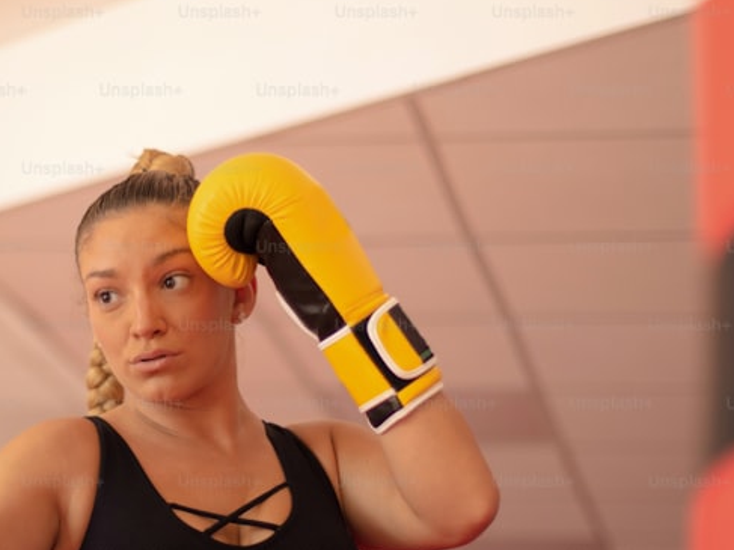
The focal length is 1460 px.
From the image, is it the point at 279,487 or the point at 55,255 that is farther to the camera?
the point at 55,255

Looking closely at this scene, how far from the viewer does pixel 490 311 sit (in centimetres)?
383

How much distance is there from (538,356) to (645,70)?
1.47 metres

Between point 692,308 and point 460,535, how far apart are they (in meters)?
2.51

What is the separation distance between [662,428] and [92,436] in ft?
11.2

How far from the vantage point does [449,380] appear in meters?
4.26

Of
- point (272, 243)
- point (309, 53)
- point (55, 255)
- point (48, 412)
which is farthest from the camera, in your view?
point (48, 412)

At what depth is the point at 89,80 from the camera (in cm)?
302

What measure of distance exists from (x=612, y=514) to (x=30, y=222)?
2.71 meters

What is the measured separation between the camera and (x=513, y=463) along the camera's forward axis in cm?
484

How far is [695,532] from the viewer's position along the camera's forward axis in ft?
3.55

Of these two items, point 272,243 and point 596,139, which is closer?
point 272,243

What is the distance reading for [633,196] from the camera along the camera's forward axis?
3254mm

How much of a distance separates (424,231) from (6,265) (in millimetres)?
1060

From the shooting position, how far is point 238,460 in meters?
1.38

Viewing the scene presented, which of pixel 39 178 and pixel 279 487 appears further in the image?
pixel 39 178

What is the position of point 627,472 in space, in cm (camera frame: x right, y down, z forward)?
(86, 65, 485)

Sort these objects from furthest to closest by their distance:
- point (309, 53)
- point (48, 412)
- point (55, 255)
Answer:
point (48, 412)
point (55, 255)
point (309, 53)

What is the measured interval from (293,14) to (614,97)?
25.1 inches

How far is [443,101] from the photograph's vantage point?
2.84m

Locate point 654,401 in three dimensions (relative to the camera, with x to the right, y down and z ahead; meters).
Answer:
(0.85, 0.38, 4.36)

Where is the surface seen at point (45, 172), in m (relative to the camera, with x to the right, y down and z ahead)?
(-0.70, -0.22, 3.14)

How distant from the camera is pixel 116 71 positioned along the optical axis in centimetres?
297
